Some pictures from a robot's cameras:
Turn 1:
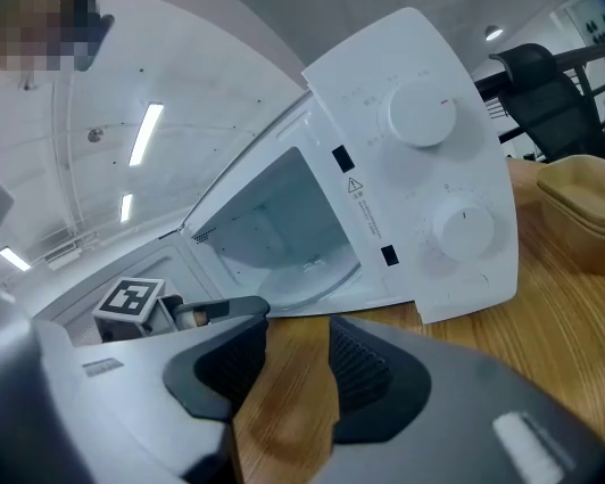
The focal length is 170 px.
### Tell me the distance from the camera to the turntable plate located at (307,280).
30.0 centimeters

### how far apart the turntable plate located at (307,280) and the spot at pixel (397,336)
23.0 centimeters

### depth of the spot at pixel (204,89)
199.4 centimeters

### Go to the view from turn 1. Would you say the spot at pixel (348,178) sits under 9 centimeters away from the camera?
no

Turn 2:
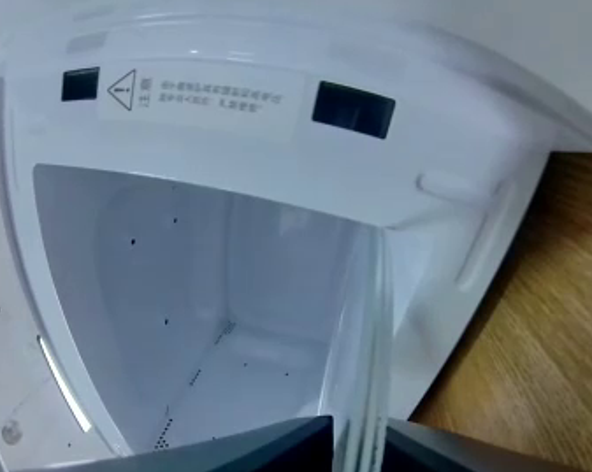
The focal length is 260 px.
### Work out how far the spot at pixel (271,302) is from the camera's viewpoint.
40.1 centimeters

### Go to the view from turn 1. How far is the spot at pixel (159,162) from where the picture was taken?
286.0 centimeters

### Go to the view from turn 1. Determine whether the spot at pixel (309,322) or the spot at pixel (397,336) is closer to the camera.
the spot at pixel (397,336)

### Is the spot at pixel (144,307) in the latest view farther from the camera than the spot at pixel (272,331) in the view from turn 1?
no

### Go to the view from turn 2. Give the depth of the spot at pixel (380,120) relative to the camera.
7.3 centimeters

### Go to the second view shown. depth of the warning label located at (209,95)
8.1 centimeters

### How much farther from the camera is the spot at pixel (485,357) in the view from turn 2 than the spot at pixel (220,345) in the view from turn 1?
2.3 centimeters

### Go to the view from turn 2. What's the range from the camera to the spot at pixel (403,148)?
7.4 centimeters

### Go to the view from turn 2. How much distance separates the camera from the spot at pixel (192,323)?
33.2 centimeters

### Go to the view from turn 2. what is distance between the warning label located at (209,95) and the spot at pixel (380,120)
5.2 centimeters

